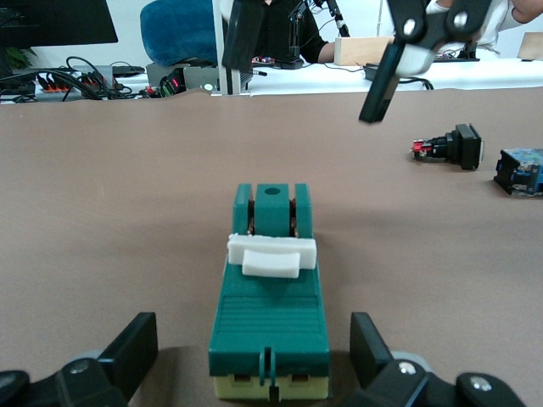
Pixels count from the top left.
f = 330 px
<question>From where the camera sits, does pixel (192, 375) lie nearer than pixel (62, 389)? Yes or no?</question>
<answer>No</answer>
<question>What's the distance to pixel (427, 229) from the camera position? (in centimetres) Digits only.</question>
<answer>23.4</answer>
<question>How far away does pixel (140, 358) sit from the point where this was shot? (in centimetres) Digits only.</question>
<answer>13.4</answer>
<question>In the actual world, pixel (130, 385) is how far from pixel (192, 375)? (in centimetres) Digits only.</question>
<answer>2.6</answer>
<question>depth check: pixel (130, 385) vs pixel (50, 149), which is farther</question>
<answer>pixel (50, 149)</answer>
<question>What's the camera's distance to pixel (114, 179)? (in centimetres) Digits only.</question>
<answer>32.3</answer>
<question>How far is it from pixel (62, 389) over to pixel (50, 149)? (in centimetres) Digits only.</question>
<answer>39.6</answer>
